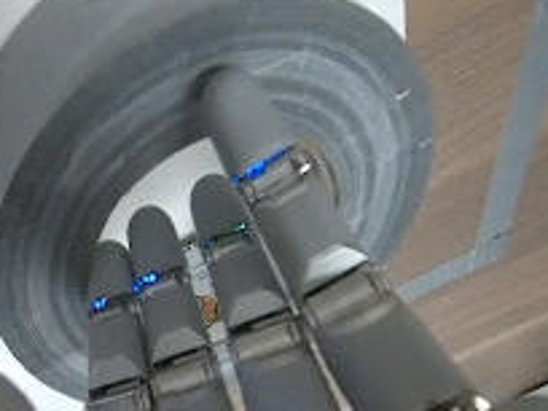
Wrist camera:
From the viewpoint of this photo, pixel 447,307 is 14 inches away.
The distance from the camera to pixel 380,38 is 6 inches.
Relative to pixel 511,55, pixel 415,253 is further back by 2 inches.
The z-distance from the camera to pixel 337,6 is 6 inches.
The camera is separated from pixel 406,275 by 13 inches.
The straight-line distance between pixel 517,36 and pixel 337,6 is 6 inches.
